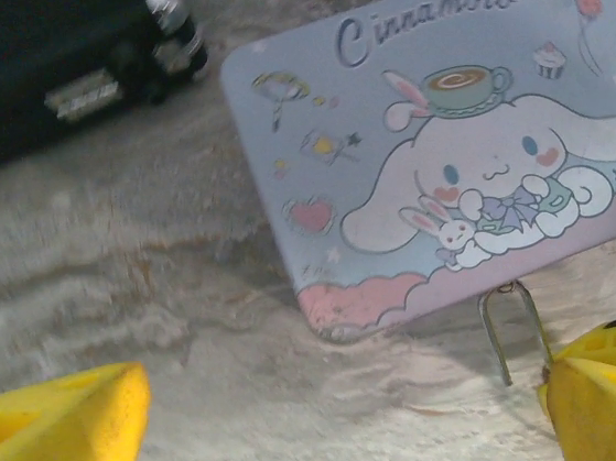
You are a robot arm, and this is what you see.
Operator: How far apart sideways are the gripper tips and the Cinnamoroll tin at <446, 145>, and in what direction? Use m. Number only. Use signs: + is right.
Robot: +0.042
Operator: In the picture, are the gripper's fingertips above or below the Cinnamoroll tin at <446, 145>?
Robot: below
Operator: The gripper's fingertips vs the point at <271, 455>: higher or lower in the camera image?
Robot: higher
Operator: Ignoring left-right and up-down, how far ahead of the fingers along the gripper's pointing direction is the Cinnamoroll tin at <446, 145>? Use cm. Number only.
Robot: 10.0
